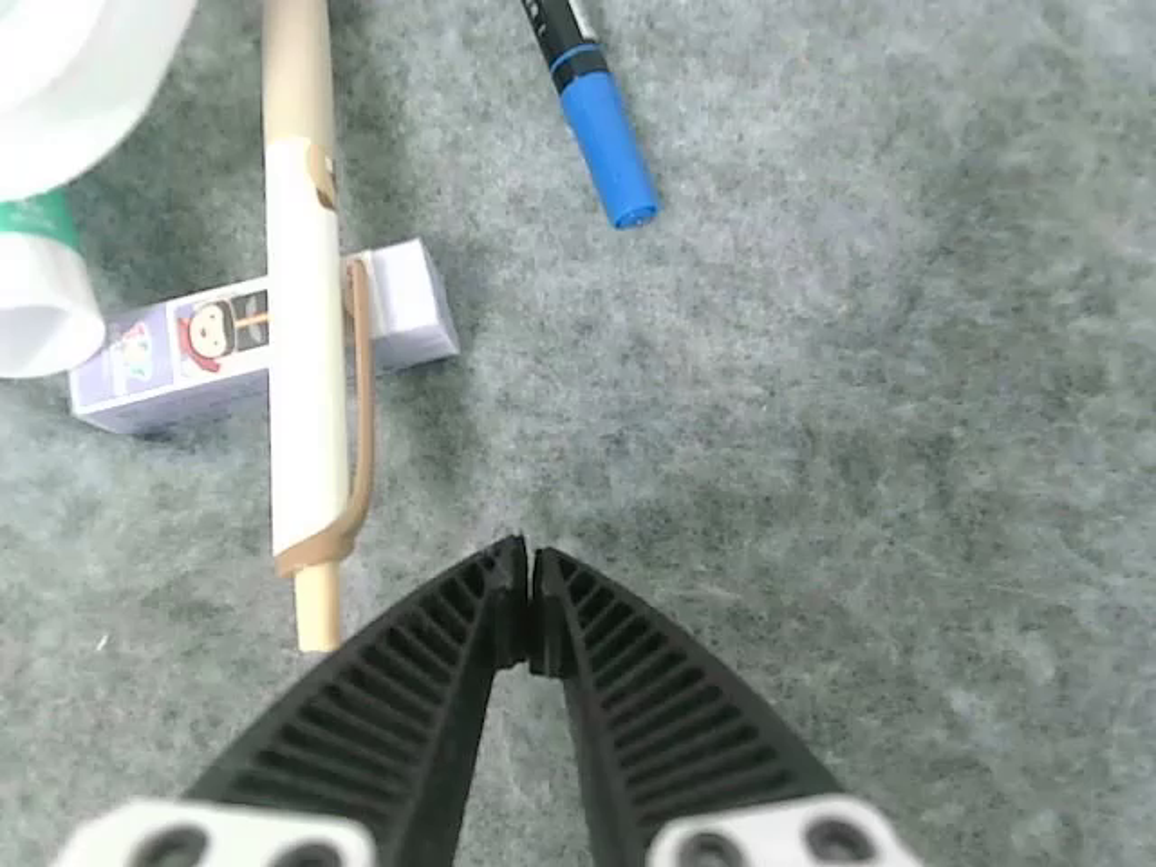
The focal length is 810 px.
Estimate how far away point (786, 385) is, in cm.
14.4
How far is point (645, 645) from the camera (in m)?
0.105
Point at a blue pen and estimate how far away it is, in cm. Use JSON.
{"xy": [598, 127], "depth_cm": 14.0}
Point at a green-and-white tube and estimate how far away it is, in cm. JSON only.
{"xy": [38, 271], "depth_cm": 12.5}
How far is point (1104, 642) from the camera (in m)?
0.136
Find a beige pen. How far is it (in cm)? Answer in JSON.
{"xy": [302, 271], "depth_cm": 12.7}
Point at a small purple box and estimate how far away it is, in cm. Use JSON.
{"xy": [403, 307], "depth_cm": 13.2}
